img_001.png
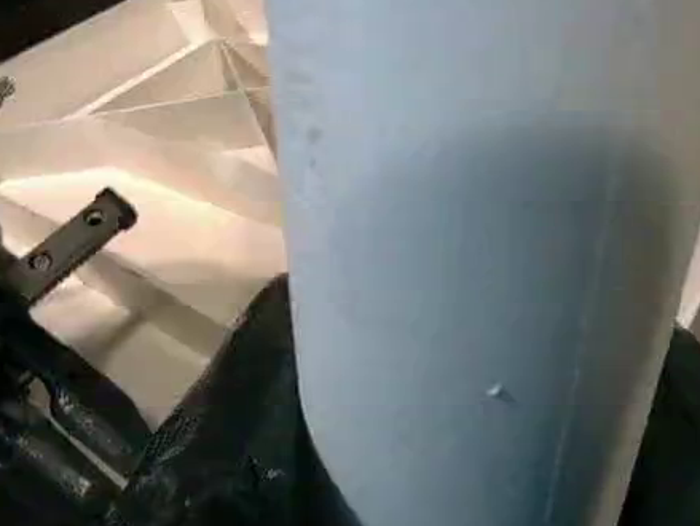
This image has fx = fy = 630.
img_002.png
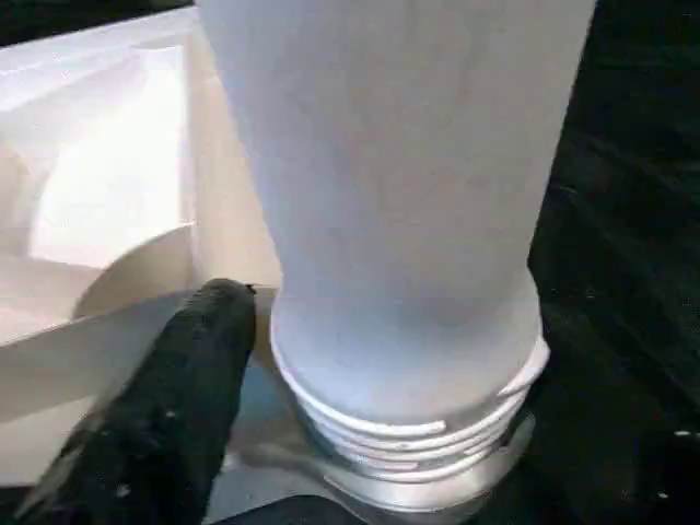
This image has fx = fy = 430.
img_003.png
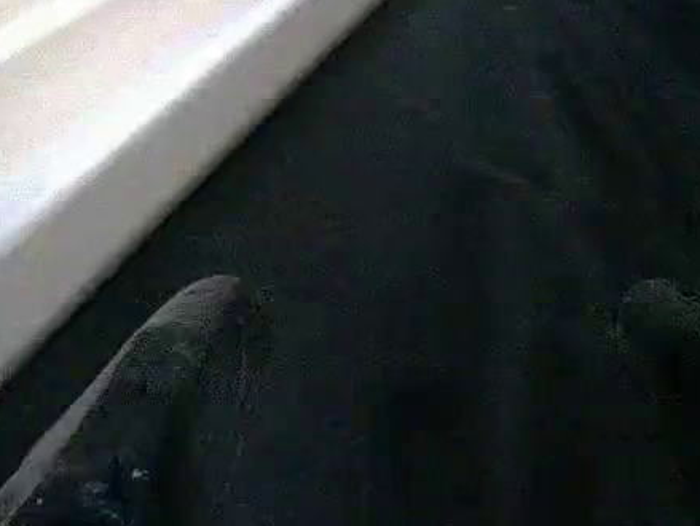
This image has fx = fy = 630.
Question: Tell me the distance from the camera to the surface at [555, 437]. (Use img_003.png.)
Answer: 15.5 centimeters or so.

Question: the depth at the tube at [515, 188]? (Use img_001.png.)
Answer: I'd estimate 4.7 centimeters.

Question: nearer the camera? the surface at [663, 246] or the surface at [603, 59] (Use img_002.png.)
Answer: The surface at [663, 246], I think.

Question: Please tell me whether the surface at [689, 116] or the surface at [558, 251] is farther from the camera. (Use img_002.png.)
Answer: The surface at [689, 116] is farther.

